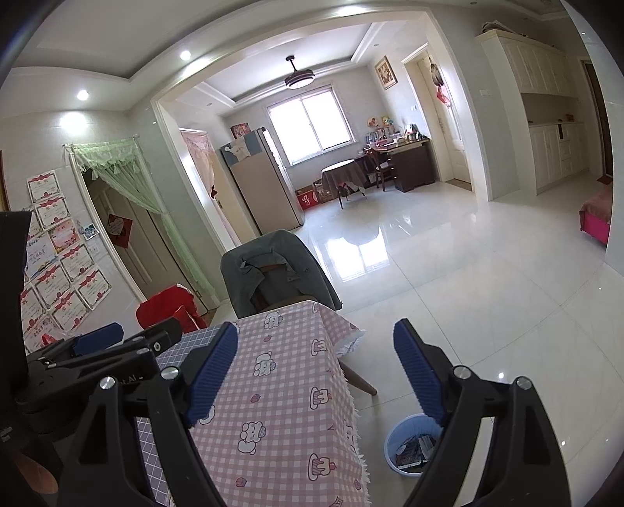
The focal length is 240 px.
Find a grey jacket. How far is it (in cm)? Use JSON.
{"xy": [302, 277], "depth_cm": 130.6}
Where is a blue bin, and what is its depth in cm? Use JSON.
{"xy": [417, 425], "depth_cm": 68.1}
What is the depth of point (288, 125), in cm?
434.8
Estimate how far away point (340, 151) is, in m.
4.63
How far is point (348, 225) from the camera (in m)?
3.23
